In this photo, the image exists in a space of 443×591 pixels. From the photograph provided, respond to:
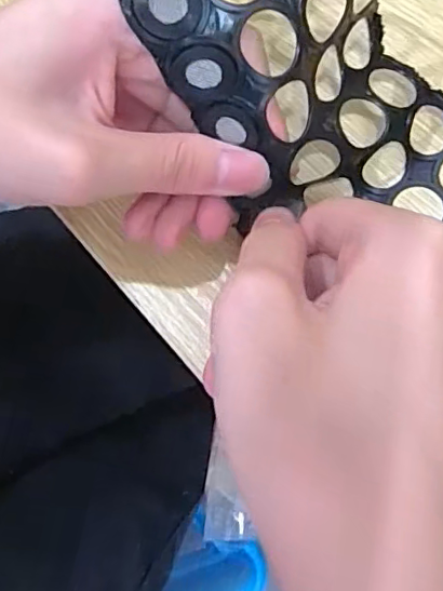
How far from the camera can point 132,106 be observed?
204mm

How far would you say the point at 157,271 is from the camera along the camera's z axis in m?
0.23

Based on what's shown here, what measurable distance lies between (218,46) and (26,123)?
2.26 inches

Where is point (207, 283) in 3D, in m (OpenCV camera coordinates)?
(-0.004, -0.006, 0.225)

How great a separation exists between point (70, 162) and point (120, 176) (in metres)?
0.01

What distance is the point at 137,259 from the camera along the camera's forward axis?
9.17 inches

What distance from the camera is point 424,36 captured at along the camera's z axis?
0.24 meters

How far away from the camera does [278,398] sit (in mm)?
139

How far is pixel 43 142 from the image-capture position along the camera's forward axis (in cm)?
17.3

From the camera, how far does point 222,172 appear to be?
19.4 cm

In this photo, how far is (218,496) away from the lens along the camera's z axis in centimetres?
16.7

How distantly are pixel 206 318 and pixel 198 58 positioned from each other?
3.53 inches

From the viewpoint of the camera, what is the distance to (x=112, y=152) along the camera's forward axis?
0.18 metres

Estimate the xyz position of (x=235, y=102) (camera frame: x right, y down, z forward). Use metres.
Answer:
(0.004, -0.060, 0.186)

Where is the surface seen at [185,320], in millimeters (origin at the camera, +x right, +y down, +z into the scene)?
(-12, 7, 224)
